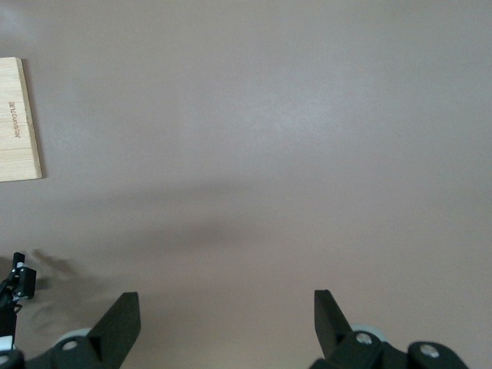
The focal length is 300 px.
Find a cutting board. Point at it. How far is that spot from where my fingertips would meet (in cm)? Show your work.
Where the fingertips would meet: pixel (228, 294), depth ≈ 16.4 cm
Cutting board: pixel (19, 157), depth ≈ 59.1 cm
Ahead = object depth - fingertip depth = 59.1 - 16.4 = 42.7 cm
Right of the fingertips ≈ -44.7 cm
Down from the fingertips ≈ -11.5 cm
Distance = √(ahead² + right² + down²) = √(42.7² + (-44.7)² + (-11.5)²) = 62.9 cm
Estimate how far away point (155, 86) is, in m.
0.592
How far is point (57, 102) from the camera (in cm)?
59.3
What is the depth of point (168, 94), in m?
0.594
